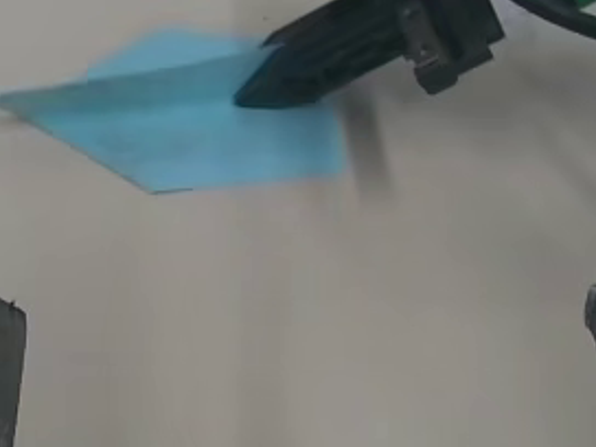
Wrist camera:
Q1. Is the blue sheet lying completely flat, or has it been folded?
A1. It has been folded into a pointed shape.

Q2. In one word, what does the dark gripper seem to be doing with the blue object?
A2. Holding

Q3. Need depth of point x=75, y=220 from the camera.
A3. 12.6 in.

Q4. Point x=189, y=380 or point x=299, y=75: which one is farther away from the camera?
A4. Point x=299, y=75.

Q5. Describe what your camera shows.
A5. A light blue folded piece of paper, shaped like a paper airplane, is near the top left, with a dark mechanical gripper or tool touching or holding it. The background is a plain, pale grey surface, and dark parts show at the left and right edges. There is a little green at the top right, and the image is somewhat blurry.

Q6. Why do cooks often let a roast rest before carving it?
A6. To keep it juicy

Q7. Point x=410, y=156 is how far from the camera?
A7. 13.8 in.

Q8. How far is the airplane at pixel x=172, y=123 from me, looking through this camera?
A8. 14.1 in.

